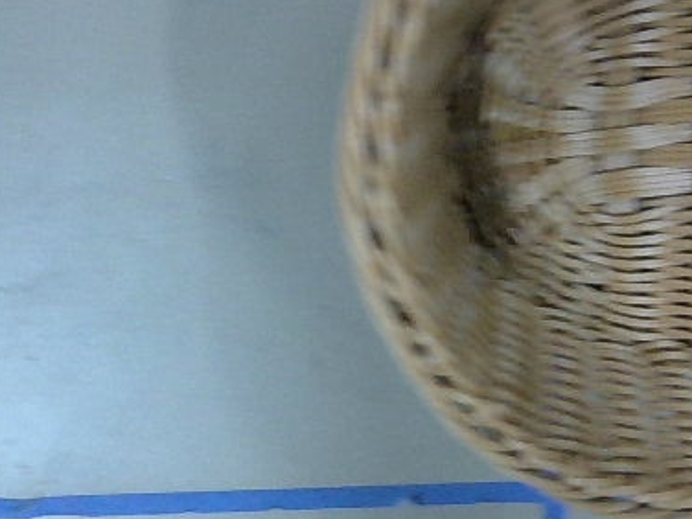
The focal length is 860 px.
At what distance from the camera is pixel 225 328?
333 millimetres

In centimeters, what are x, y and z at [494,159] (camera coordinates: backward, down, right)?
(-30.9, -3.6, 5.4)

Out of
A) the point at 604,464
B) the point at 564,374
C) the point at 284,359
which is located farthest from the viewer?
the point at 284,359

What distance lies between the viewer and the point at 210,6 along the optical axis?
300mm

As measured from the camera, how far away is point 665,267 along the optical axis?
1.037 feet

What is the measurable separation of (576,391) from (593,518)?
0.271ft

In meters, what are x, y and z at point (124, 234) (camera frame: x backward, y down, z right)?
(-0.324, -0.009, -0.083)

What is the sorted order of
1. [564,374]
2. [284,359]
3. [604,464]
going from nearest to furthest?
[604,464] → [564,374] → [284,359]

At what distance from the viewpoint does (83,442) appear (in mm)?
348

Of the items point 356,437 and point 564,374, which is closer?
point 564,374

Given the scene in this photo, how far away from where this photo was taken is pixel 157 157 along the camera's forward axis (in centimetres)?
31.5

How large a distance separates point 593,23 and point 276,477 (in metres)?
0.213

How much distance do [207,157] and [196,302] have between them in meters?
0.057

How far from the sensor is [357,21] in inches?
11.82

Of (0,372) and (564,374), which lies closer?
(564,374)

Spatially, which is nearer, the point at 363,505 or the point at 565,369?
the point at 565,369

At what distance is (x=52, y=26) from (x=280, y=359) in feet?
0.487

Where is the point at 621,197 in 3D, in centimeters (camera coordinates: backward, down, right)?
(-30.9, -2.2, 10.0)

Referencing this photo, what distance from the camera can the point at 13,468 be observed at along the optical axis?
351 millimetres

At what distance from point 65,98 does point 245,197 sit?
7.4 cm

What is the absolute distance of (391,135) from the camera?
245 millimetres

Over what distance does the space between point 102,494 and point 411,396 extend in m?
0.133

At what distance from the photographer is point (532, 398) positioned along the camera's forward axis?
0.944 feet
